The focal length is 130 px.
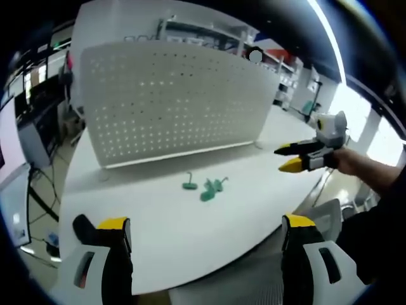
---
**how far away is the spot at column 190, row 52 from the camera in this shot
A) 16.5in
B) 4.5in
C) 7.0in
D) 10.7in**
D)

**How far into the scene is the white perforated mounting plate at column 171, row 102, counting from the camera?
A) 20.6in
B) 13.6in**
B)

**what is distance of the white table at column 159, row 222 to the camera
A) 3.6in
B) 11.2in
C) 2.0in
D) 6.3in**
B)

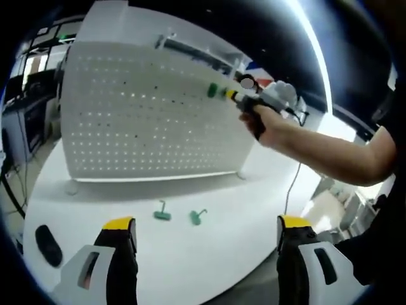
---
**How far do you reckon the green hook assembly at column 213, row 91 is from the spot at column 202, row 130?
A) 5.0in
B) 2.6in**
A)

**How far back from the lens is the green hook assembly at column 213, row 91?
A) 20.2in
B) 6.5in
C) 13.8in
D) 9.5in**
C)

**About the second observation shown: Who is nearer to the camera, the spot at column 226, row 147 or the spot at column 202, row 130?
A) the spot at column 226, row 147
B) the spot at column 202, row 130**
B)

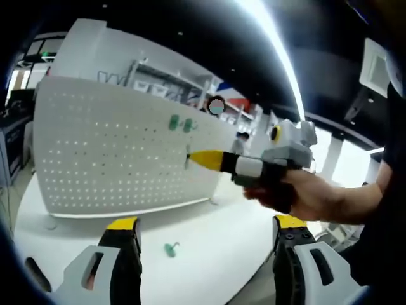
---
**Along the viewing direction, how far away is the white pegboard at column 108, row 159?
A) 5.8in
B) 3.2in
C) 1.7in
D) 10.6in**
D)

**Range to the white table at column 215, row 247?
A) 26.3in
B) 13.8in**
B)

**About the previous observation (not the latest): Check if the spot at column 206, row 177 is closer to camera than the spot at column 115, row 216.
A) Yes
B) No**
B)

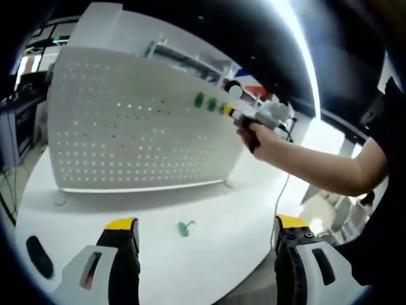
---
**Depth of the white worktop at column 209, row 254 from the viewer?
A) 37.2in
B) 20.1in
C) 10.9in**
C)

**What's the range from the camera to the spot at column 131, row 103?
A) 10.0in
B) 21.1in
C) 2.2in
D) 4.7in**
A)

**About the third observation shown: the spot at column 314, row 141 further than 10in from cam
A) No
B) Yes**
A)

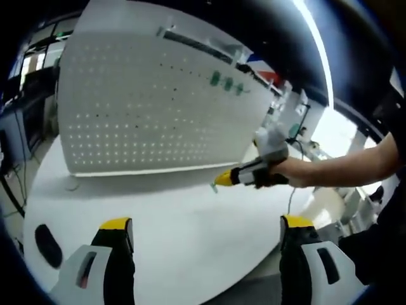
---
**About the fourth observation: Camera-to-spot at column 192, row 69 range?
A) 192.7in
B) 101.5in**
B)

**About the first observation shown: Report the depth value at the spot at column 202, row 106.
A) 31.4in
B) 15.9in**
B)

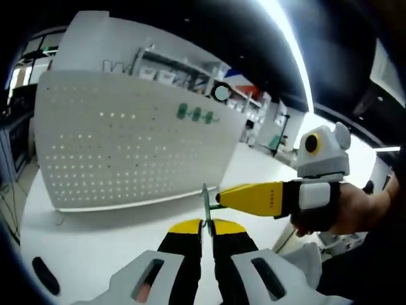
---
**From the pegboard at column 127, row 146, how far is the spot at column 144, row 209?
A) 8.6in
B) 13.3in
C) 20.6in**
A)

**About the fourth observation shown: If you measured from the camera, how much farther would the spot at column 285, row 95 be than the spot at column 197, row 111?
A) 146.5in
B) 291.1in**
A)

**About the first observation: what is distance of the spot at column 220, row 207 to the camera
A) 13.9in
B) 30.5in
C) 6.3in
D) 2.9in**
A)

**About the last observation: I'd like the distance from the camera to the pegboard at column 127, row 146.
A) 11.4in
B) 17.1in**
A)

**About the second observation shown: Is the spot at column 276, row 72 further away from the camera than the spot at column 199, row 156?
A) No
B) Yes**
B)

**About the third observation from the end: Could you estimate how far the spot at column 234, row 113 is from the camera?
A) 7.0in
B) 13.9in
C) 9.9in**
B)

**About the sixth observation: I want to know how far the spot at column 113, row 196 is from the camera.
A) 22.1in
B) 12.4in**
B)

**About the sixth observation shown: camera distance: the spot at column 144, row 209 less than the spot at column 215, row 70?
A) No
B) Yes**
B)

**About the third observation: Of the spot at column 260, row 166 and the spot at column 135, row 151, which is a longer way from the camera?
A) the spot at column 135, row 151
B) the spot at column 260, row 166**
A)

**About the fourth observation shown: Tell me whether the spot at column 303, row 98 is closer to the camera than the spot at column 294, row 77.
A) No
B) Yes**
A)

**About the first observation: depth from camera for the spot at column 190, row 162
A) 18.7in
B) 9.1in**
A)

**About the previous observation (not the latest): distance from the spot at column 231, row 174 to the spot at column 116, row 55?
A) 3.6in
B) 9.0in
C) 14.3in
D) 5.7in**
C)

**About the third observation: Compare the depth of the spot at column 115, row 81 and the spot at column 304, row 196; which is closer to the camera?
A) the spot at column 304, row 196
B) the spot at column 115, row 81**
A)

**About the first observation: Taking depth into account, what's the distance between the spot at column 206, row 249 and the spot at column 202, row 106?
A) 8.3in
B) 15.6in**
B)

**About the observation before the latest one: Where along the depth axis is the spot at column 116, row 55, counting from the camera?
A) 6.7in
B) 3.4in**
A)

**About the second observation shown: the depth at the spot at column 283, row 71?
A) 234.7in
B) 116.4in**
B)

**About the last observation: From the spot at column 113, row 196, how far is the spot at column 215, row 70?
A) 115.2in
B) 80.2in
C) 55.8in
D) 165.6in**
A)

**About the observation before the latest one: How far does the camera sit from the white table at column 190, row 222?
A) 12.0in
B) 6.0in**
A)

